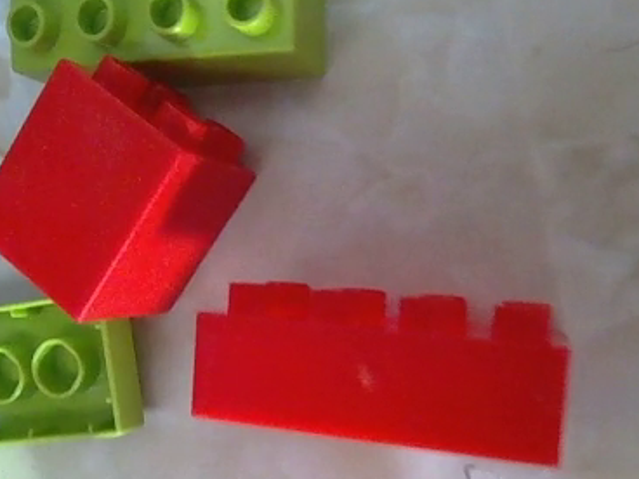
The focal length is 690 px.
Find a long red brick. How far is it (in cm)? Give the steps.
Location: (381, 379)
Edge pixels: (195, 357), (566, 386)
Apparent size = √((566 − 195)² + (386 − 357)²) = 372 px
Actual size ≈ 6.3 cm
Depth = focal length × actual size ÷ apparent size = 690 × 6.3 ÷ 372 = 11.7 cm
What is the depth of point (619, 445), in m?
0.132
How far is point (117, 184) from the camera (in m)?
0.123
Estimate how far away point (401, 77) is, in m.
0.140
